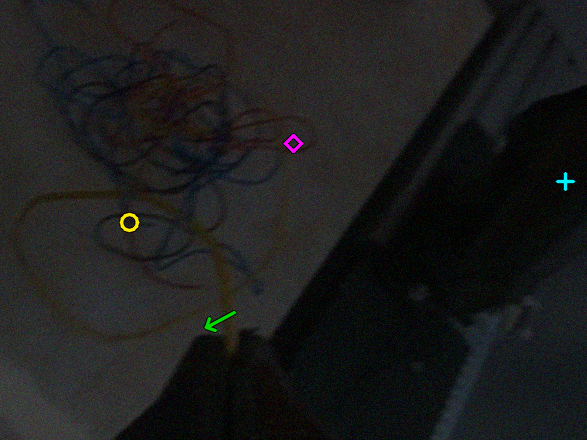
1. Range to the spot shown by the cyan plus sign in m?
around 0.130 metres
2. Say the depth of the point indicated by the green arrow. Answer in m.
around 0.451 metres
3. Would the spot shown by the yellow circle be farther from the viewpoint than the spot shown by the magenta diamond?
no
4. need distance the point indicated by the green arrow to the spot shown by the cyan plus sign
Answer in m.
around 0.340 metres
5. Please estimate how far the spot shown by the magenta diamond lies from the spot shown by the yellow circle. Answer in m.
around 0.149 metres
